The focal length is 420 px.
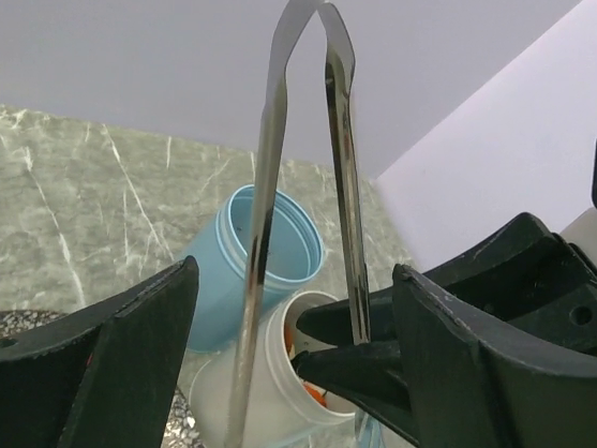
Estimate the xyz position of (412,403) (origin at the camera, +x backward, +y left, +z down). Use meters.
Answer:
(-0.121, -0.033, 0.052)

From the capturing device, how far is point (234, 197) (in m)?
0.378

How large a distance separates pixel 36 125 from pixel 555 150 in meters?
0.787

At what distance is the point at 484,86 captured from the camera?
31.93 inches

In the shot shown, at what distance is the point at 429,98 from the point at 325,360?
2.346 ft

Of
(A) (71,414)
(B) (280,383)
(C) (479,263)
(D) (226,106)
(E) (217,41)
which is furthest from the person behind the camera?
(D) (226,106)

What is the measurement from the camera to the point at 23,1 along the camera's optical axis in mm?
394

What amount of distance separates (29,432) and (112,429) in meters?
0.027

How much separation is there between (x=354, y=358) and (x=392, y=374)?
0.017 meters

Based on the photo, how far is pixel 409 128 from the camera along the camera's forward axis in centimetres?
84.7

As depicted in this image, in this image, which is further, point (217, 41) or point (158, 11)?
point (217, 41)

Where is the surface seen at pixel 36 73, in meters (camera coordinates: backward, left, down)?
(-0.452, 0.280, -0.162)

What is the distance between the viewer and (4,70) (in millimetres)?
437

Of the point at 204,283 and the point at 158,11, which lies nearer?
the point at 204,283

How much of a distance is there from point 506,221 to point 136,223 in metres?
0.648

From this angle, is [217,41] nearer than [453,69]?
Yes

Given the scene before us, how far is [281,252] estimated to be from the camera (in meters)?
0.446

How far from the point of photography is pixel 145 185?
520 millimetres

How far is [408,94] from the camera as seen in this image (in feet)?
2.466

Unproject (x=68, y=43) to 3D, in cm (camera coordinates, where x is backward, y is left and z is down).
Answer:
(-44.1, 24.1, -18.9)

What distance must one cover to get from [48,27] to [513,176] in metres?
0.748

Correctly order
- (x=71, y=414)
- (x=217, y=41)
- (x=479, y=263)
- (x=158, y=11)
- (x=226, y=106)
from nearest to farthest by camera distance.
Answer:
(x=71, y=414) → (x=479, y=263) → (x=158, y=11) → (x=217, y=41) → (x=226, y=106)

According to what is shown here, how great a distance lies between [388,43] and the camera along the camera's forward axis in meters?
0.622
